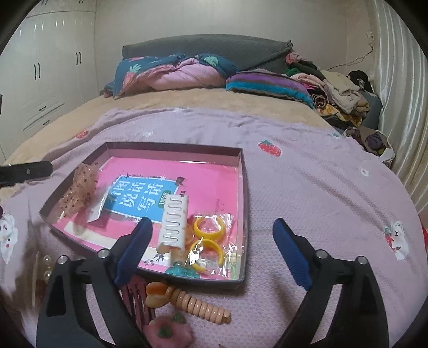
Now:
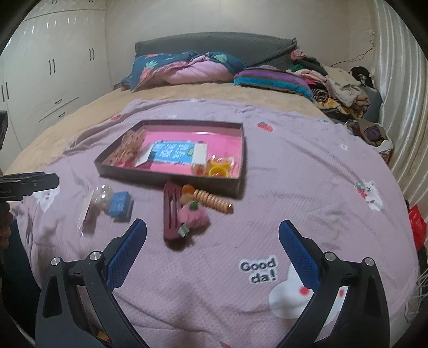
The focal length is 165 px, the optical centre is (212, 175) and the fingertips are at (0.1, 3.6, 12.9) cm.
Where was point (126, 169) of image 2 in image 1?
[69, 236]
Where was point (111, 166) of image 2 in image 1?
[55, 226]
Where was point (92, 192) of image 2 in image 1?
[38, 261]
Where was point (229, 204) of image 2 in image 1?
[224, 314]
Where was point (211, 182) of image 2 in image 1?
[195, 282]
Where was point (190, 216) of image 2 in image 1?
[161, 346]
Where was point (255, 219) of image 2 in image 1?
[265, 329]
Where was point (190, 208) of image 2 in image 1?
[161, 334]
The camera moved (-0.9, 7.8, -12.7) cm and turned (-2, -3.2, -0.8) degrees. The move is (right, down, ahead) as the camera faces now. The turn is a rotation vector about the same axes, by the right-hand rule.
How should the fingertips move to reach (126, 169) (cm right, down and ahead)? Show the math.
Match in image 1: (69, 236)
Lens distortion: too large to triangulate
Estimated depth ≈ 26.9 cm
Right of the camera ≈ -15.6 cm
Down from the camera ≈ -1.2 cm
From the fingertips = (right, down, depth) − fingertips = (-15.6, -1.2, 26.9) − (0.1, 3.6, 12.9) = (-15.7, -4.8, 14.0) cm
Between the fingers? no
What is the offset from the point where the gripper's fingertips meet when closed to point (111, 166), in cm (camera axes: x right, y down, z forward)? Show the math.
Match in image 1: (55, 226)
Lens distortion: too large to triangulate
Estimated depth ≈ 27.4 cm
Right of the camera ≈ -19.5 cm
Down from the camera ≈ -1.8 cm
From the fingertips = (right, down, depth) − fingertips = (-19.5, -1.8, 27.4) − (0.1, 3.6, 12.9) = (-19.6, -5.4, 14.5) cm
Between the fingers? no
